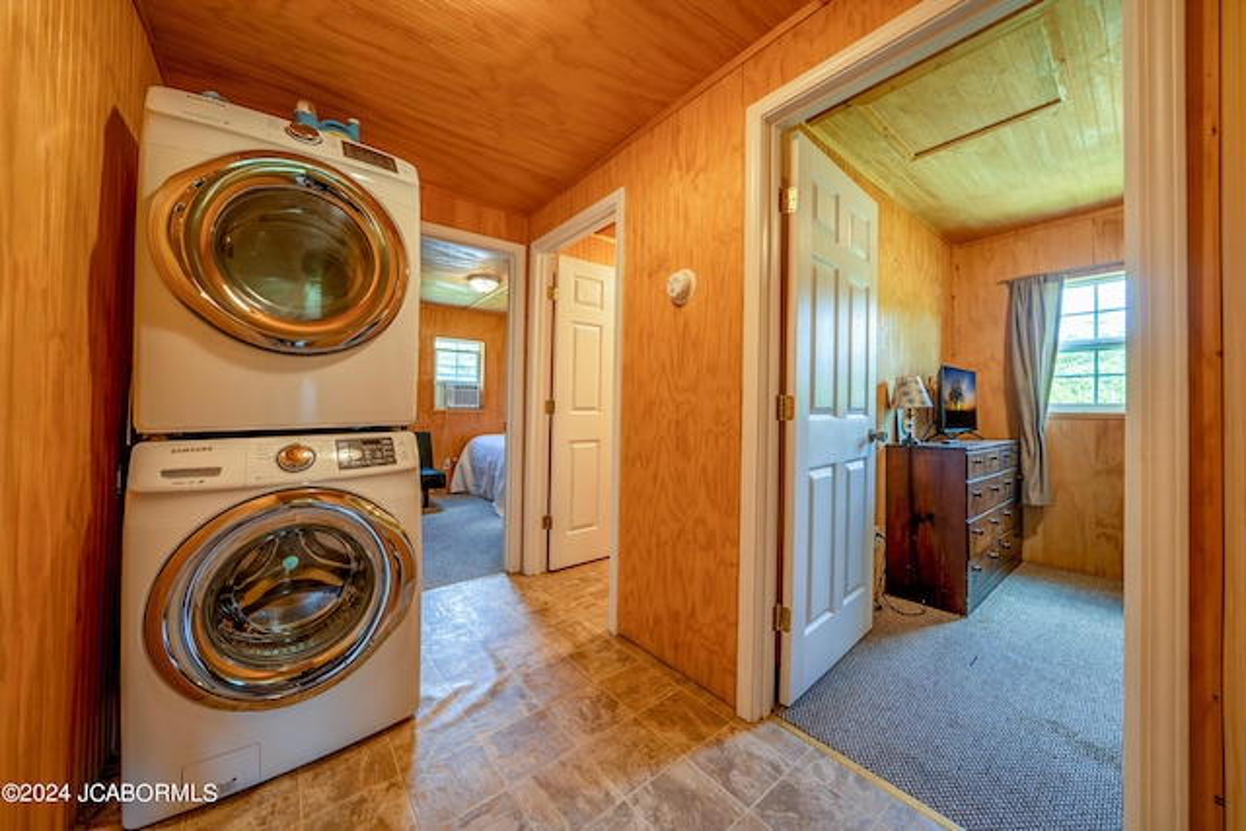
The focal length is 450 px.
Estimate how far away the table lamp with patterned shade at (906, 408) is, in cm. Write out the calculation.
Endpoints: (906, 375), (917, 441)
Real span: about 37.2 cm
Apparent span = sqrt((917 - 906)^2 + (441 - 375)^2) = 67 px
Depth = focal length * real span / apparent span = 450 * 37.2 / 67 = 249.9 cm
